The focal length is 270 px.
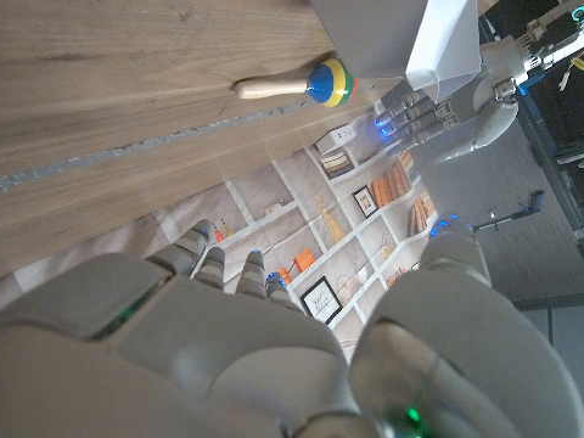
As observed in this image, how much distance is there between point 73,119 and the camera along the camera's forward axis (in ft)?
0.67

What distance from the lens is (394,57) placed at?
0.669ft

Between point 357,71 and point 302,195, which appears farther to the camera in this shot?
point 302,195

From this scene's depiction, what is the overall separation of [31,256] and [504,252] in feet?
7.83

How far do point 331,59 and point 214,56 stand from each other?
0.20 m

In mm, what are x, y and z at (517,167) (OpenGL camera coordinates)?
(1334, 280, -1633)

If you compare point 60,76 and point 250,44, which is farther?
point 250,44

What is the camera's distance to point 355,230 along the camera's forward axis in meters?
0.85

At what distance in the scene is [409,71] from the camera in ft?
0.67

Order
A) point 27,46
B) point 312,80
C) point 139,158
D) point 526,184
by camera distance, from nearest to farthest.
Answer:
point 27,46 < point 139,158 < point 312,80 < point 526,184

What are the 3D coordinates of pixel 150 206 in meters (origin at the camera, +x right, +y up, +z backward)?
(-0.250, 0.020, -0.479)

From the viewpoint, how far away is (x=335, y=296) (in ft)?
2.33

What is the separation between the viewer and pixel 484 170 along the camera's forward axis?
1.73 m

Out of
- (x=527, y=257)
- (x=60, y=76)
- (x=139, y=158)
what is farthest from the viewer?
(x=527, y=257)

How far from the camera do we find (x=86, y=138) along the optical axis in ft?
0.75

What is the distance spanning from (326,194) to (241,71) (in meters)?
0.58

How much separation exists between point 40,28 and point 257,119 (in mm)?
294

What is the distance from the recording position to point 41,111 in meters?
0.18

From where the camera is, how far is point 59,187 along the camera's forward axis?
26.9 centimetres

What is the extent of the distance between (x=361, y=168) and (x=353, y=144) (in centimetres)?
9.0

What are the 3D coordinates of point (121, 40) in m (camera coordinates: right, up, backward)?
(-0.107, 0.103, -0.172)

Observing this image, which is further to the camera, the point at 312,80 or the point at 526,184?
the point at 526,184

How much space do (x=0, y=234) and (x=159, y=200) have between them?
0.720 ft
